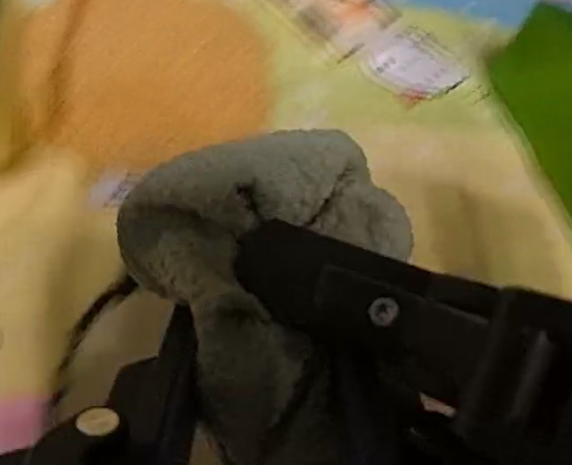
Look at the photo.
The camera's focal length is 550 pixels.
The crumpled grey-green fleece cloth near (265, 207) lies at roughly 11.5 centimeters from the camera.
Checking the spot at pixel (272, 149) against the small printed box near (327, 2), the farther from the camera turns out to be the small printed box near (327, 2).
In the real scene, the spot at pixel (203, 269) and the crumpled grey-green fleece cloth near (265, 207) are separated by 1.9 centimeters, point to point.
Straight-line distance, the spot at pixel (57, 162) to the small printed box near (327, 2): 17.7 centimeters.
The camera sees the spot at pixel (199, 210) at a depth of 11.8 centimeters.
